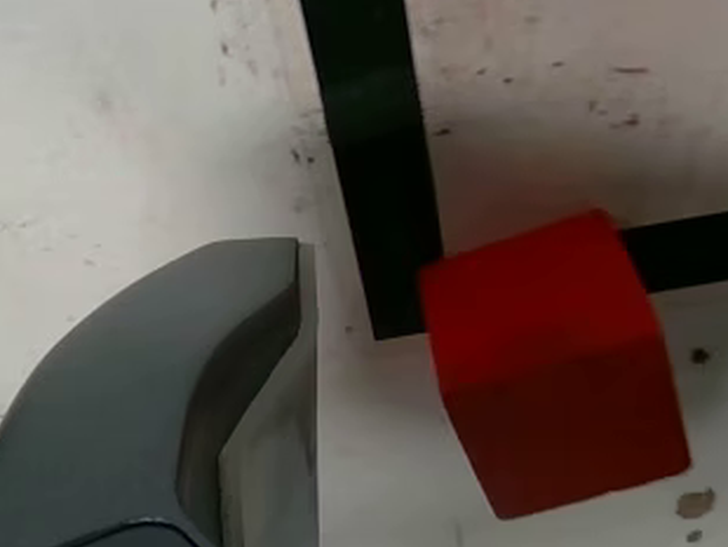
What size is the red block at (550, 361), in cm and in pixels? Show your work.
True span ≈ 5.4 cm
Opposite edges: (513, 240), (592, 496)
Apparent span = √((592 − 513)² + (496 − 240)²) = 268 px
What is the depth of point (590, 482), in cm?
18.0
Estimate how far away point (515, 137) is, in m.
0.175
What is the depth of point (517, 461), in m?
0.177
